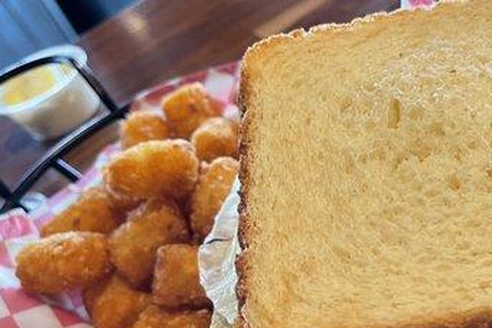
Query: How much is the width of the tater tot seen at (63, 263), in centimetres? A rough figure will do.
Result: Edge to edge, the tater tot seen at (63, 263) spans 2 cm.
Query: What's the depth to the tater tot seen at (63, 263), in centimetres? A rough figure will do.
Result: The distance from the camera to the tater tot seen at (63, 263) is 38 cm.
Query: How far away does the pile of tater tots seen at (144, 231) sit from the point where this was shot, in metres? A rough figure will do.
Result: In this image, the depth of the pile of tater tots seen at (144, 231) is roughly 0.38 m.
